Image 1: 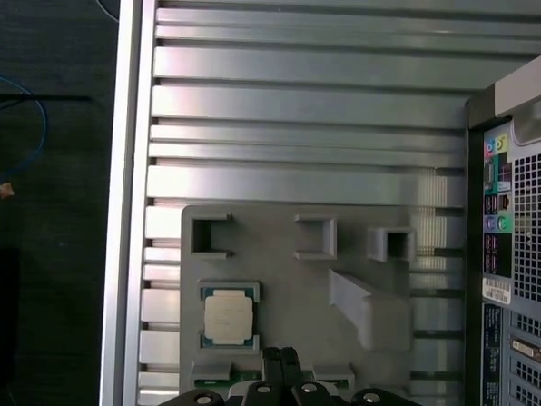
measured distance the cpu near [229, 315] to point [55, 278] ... 110.4 cm
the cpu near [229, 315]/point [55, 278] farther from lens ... point [55, 278]
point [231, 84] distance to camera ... 35.5 cm
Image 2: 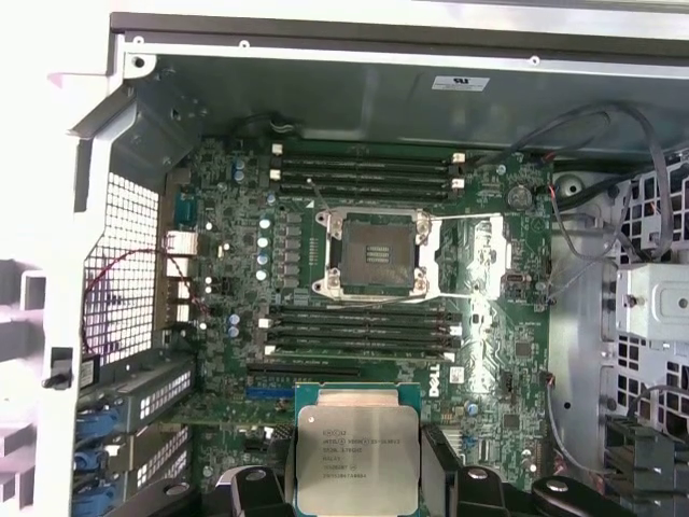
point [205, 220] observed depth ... 34.6 cm
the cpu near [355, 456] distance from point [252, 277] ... 22.2 cm
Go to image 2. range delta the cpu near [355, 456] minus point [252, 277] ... -20.1 cm
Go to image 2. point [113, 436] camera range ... 23.1 cm
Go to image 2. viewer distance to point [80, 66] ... 19.8 cm
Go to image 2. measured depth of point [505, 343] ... 34.6 cm
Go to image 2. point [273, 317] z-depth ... 33.1 cm
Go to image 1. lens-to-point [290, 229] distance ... 34.0 cm
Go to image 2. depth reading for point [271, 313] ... 32.9 cm
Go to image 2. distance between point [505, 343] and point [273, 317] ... 18.8 cm
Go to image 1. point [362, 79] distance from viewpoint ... 35.6 cm
